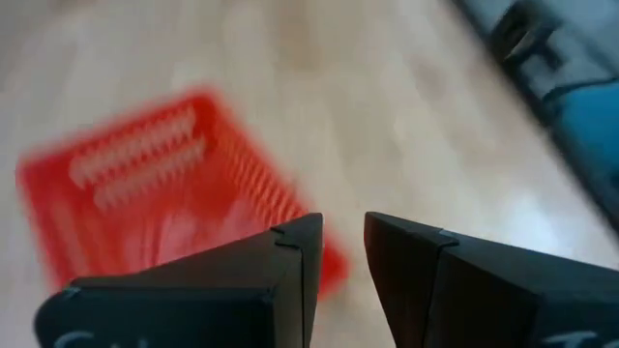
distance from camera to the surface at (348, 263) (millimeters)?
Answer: The surface at (348, 263) sits about 213 millimeters away.
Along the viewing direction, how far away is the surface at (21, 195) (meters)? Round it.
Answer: It's roughly 0.22 meters from the lens.
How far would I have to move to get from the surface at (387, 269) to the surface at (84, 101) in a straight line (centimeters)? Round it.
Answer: Looks like 31 centimeters.
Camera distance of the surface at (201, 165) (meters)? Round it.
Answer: 0.24 meters or so.
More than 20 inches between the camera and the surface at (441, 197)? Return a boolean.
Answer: false
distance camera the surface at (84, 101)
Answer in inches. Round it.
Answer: Estimated at 11 inches.
